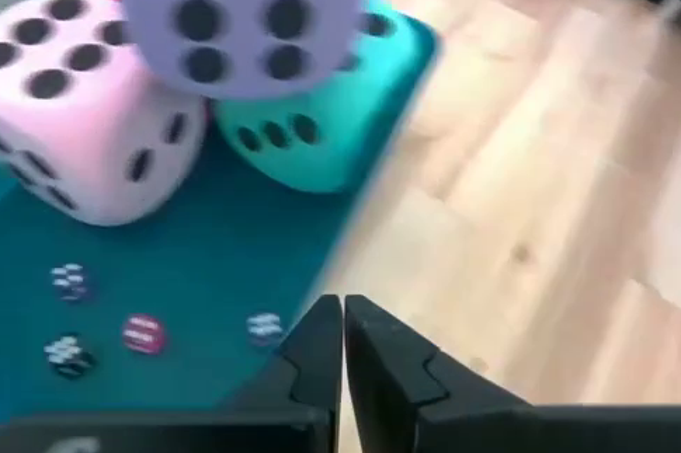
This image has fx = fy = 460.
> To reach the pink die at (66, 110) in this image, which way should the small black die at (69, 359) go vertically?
Up.
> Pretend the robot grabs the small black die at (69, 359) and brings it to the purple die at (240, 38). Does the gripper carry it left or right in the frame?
Right.
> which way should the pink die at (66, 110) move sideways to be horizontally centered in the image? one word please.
Right.
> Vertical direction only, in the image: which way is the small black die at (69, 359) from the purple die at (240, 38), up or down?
Down.
